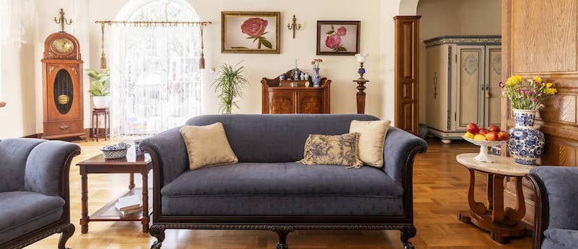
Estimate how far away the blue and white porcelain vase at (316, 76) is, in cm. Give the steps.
Endpoints: (315, 68), (316, 87)
Actual size ≈ 32.7 cm
Size in the image = √((316 − 315)² + (87 − 68)²) = 19 px
Focal length ≈ 420 px
Distance from the camera = focal length × actual size / size in the image = 420 × 32.7 / 19 = 722.8 cm
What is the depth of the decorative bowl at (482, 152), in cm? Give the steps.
Endpoints: (461, 136), (506, 141)
Actual size ≈ 30.5 cm
Size in the image = √((506 − 461)² + (141 − 136)²) = 45 px
Distance from the camera = focal length × actual size / size in the image = 420 × 30.5 / 45 = 284.7 cm
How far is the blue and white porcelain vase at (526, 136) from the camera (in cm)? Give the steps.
Endpoints: (525, 109), (526, 165)
Actual size ≈ 36.9 cm
Size in the image = √((526 − 525)² + (165 − 109)²) = 56 px
Distance from the camera = focal length × actual size / size in the image = 420 × 36.9 / 56 = 276.8 cm
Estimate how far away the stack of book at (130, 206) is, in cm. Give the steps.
Endpoints: (115, 207), (142, 202)
Actual size ≈ 20.2 cm
Size in the image = √((142 − 115)² + (207 − 202)²) = 27 px
Distance from the camera = focal length × actual size / size in the image = 420 × 20.2 / 27 = 314.2 cm
